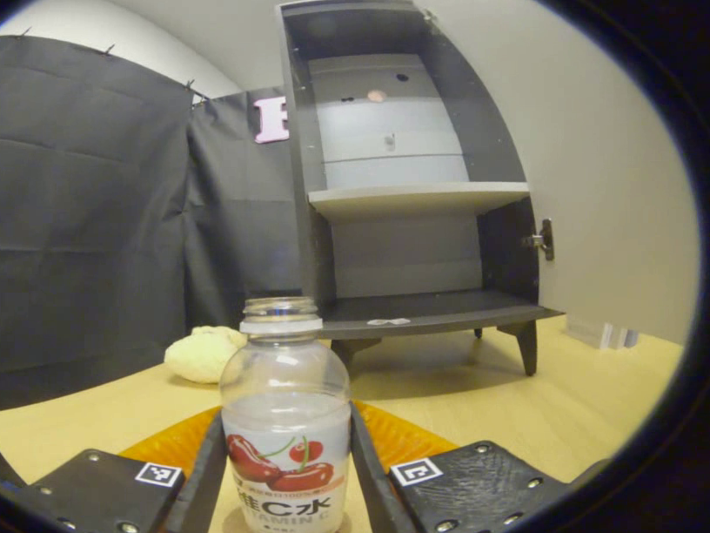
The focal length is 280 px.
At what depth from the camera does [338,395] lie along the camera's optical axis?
0.378 feet

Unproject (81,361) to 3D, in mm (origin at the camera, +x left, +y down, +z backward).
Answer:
(672, 294, -411)

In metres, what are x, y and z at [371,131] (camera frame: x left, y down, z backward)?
(-0.053, -0.317, -0.524)

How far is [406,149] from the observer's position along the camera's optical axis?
52.3cm

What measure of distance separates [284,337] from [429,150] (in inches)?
21.35

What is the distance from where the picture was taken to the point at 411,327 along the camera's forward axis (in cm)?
32.3

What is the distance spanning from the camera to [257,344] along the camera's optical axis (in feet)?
0.377

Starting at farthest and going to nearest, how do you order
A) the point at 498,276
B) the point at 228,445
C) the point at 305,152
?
the point at 498,276
the point at 305,152
the point at 228,445

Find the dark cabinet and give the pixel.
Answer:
(410,178)

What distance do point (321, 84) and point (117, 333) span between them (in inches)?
36.02

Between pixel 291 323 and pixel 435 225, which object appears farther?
pixel 435 225

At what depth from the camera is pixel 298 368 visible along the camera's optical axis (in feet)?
0.364

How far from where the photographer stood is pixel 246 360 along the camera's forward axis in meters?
0.112

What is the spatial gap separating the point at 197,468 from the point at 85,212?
78.1cm

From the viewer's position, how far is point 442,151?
0.521m

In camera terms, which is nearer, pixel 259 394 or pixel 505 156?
pixel 259 394

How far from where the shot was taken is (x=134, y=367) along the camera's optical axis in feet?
1.865

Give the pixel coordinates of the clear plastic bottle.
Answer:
(286,431)

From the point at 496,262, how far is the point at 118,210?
3.168 feet
